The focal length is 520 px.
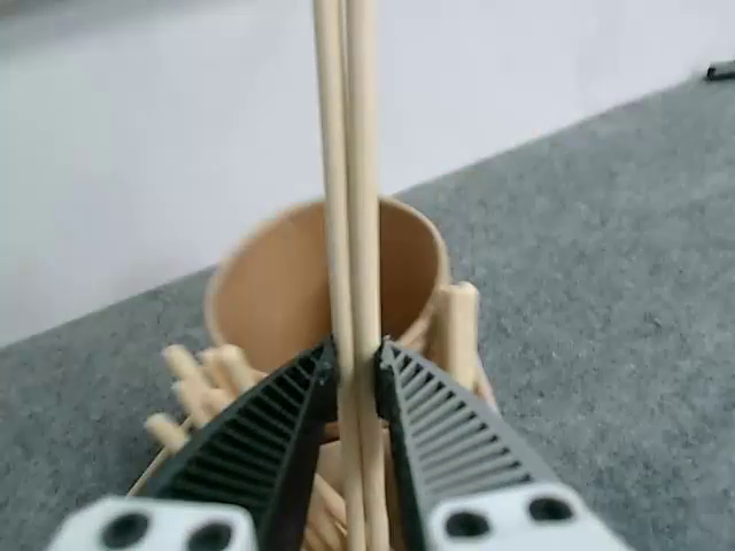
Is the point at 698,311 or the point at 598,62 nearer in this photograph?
the point at 698,311

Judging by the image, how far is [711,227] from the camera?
1.303ft

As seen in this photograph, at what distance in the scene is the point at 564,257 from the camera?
0.398 m

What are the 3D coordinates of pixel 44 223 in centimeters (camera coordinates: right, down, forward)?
(-24.0, -3.8, 38.6)

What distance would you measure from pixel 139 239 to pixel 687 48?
558 mm

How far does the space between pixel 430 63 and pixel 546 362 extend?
25.7 centimetres

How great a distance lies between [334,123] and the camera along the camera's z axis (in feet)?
0.364

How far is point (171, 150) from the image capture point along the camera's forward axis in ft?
1.281

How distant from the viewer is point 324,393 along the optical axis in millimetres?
119

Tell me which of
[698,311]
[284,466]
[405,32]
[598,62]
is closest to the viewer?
[284,466]

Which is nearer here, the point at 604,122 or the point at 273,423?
the point at 273,423

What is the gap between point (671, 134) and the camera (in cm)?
49.7

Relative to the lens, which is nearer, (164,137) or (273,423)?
(273,423)

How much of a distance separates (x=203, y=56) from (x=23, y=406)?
282mm

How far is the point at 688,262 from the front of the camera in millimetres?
375

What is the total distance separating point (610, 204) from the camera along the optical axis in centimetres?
43.5

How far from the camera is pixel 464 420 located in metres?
0.098

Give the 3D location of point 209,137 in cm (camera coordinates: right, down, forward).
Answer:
(-12.0, -10.4, 39.5)

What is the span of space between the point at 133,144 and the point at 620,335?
1.186 feet

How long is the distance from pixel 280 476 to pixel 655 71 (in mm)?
587

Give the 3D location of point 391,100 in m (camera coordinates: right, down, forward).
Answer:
(0.019, -0.145, 0.434)

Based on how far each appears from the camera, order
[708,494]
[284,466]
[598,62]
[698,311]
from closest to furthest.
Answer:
[284,466] → [708,494] → [698,311] → [598,62]

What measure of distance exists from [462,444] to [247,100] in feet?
1.169
